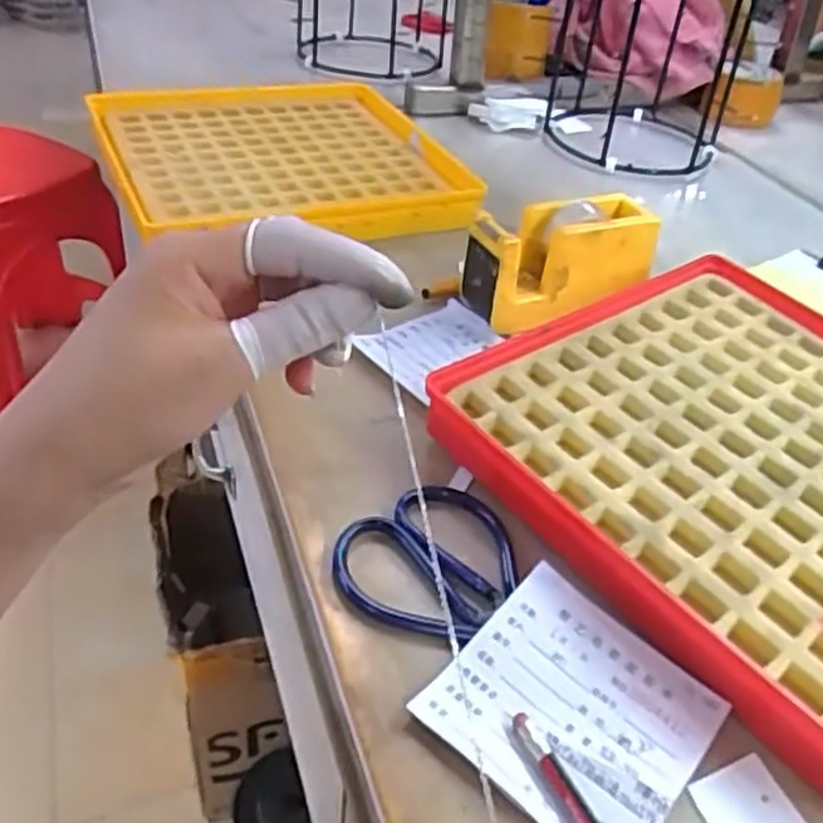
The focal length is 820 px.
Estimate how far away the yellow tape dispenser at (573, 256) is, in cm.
55.8
